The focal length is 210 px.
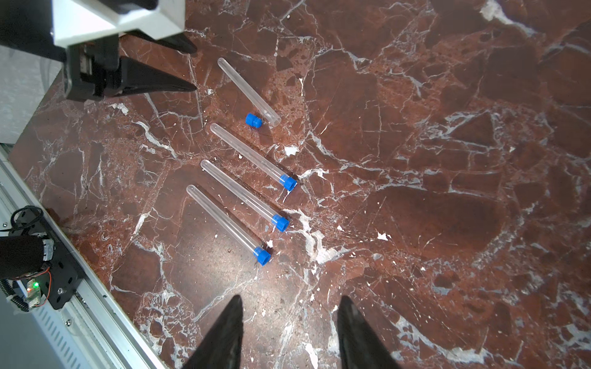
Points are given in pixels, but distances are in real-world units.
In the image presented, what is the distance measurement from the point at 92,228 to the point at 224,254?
26.0 centimetres

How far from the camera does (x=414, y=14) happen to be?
280 mm

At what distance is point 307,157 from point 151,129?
0.281 meters

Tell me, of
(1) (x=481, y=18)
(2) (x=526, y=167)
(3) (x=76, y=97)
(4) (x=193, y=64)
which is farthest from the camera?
(4) (x=193, y=64)

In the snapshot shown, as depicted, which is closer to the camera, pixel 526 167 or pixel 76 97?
pixel 76 97

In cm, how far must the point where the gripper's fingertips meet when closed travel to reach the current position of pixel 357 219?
18.6

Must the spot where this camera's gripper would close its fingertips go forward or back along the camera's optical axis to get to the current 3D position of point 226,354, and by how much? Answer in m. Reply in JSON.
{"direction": "back", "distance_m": 0.025}

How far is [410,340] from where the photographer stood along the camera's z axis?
229 millimetres

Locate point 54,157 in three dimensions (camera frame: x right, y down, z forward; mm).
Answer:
(-468, -54, 414)

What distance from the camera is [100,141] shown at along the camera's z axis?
389 millimetres

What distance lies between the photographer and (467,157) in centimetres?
24.1

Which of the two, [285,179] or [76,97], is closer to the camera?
[76,97]

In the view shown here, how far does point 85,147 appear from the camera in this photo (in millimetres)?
396

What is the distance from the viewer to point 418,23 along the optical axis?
27.7 centimetres

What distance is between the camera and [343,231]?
10.33 inches

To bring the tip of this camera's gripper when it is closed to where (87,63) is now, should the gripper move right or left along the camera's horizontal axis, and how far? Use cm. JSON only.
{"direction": "left", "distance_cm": 15.0}

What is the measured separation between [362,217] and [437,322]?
128 millimetres

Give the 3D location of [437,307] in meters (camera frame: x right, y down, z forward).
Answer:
(0.164, 0.124, 0.227)

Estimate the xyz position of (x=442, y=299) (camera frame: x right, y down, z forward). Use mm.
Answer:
(169, 116, 227)

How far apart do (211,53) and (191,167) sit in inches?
7.33

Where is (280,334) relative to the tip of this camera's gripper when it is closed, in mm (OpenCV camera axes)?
(-10, 125, 167)

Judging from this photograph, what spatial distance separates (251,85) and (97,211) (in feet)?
1.107

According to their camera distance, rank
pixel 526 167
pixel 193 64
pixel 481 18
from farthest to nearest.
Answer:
1. pixel 193 64
2. pixel 481 18
3. pixel 526 167

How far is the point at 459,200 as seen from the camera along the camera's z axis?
9.32 inches

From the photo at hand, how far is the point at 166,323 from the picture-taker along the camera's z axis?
30.3cm

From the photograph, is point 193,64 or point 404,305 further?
point 193,64

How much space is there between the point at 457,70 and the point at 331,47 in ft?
0.533
